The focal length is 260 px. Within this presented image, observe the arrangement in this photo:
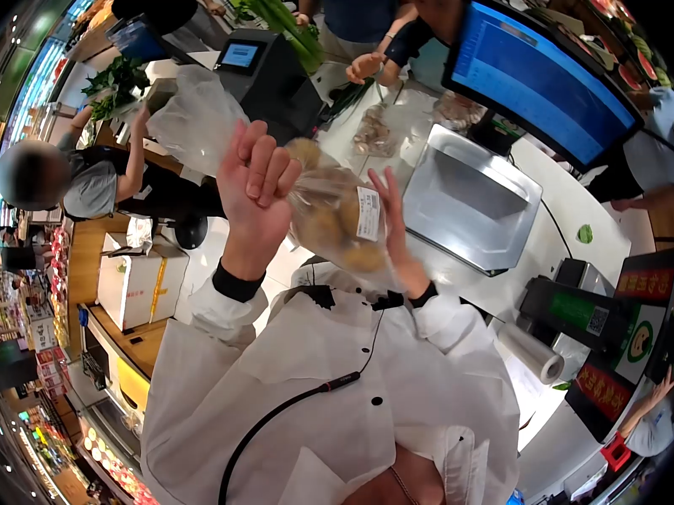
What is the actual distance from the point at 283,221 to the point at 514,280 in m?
0.78

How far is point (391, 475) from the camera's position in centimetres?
15.5

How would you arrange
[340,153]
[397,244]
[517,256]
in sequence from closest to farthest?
[397,244] → [517,256] → [340,153]

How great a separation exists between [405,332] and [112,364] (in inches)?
68.55

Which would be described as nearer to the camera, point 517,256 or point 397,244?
point 397,244

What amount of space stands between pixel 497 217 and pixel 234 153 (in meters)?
0.62

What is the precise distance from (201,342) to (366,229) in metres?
0.25

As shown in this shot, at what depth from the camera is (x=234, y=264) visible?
0.898 ft

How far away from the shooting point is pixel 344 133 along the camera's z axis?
79.4 centimetres

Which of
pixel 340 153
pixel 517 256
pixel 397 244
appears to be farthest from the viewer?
pixel 340 153

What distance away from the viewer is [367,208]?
27.5 cm

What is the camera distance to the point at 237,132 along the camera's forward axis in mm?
222

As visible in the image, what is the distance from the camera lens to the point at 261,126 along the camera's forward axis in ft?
0.73

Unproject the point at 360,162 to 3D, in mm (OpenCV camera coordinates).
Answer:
(79, -291, 803)

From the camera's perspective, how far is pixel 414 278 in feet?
1.38

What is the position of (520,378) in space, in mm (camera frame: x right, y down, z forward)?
(667, 440, 669)

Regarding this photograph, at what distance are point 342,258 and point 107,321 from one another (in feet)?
6.63

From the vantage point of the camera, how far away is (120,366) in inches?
40.30

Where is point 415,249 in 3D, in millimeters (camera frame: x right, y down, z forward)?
(239, -10, 766)

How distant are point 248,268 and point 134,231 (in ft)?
5.19

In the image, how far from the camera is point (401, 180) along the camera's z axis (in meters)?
0.77
